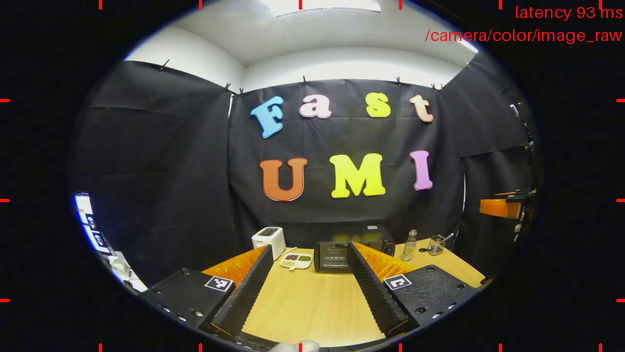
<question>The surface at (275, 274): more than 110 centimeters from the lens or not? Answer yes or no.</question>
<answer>no</answer>
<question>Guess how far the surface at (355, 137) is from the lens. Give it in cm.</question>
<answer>From where the picture was taken, the surface at (355, 137) is about 92.4 centimeters away.</answer>
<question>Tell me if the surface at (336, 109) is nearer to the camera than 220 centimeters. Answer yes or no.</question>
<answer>yes</answer>
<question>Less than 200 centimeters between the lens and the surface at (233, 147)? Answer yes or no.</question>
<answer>yes</answer>
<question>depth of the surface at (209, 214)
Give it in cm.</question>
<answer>The depth at the surface at (209, 214) is 77.0 centimeters.</answer>
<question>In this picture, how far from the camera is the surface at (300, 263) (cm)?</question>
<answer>The camera is separated from the surface at (300, 263) by 64.3 centimeters.</answer>
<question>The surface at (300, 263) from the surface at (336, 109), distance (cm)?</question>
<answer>In the real scene, the surface at (300, 263) and the surface at (336, 109) are separated by 106.2 centimeters, point to point.</answer>
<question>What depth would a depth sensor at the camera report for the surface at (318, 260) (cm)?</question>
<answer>From the lens, the surface at (318, 260) is about 56.0 centimeters away.</answer>
